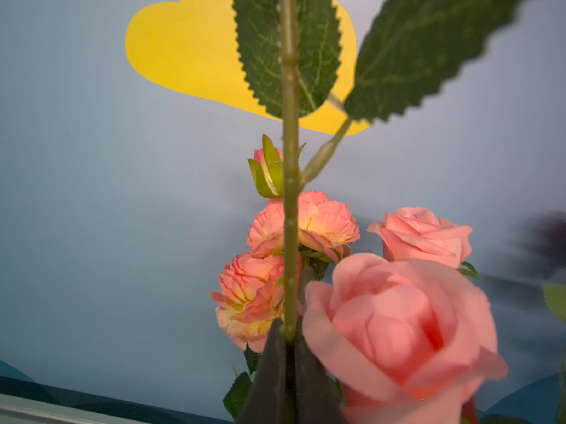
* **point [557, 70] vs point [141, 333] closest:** point [557, 70]
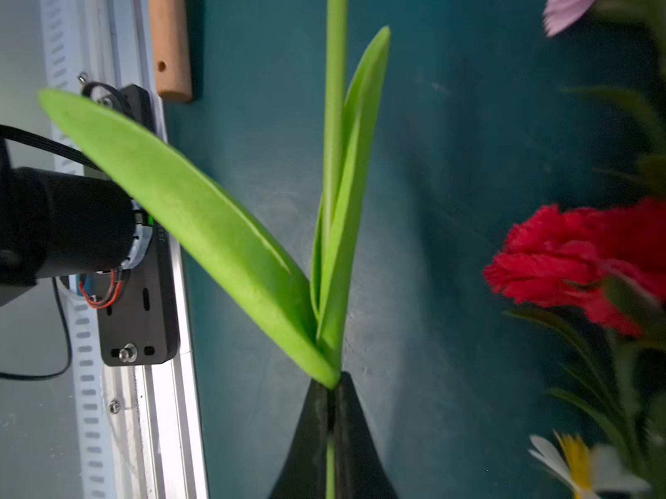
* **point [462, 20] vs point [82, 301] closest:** point [462, 20]
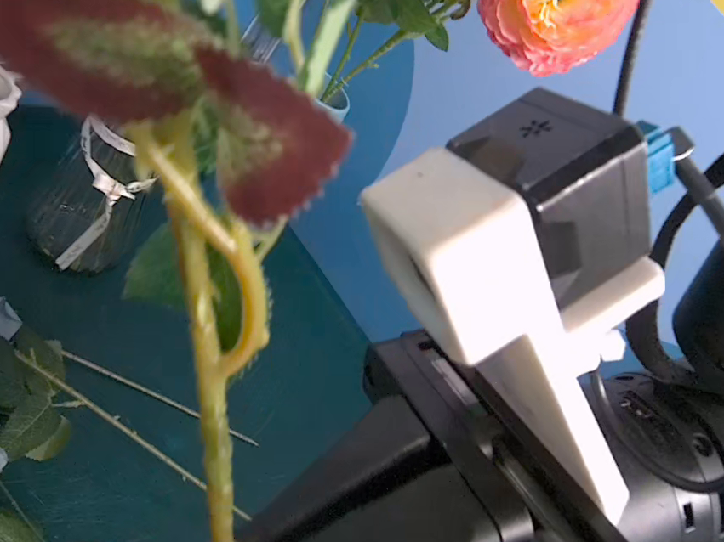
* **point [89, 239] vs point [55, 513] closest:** point [55, 513]
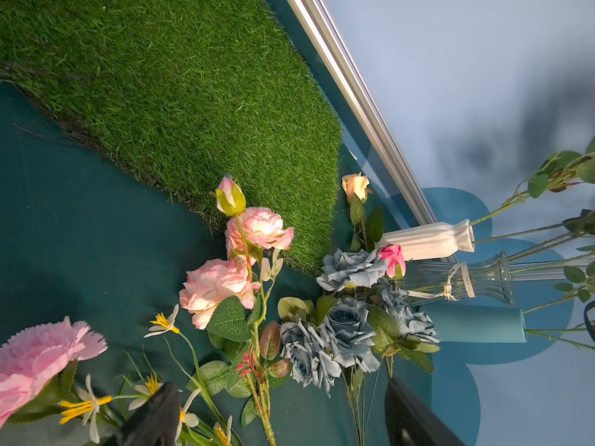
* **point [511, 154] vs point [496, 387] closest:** point [511, 154]
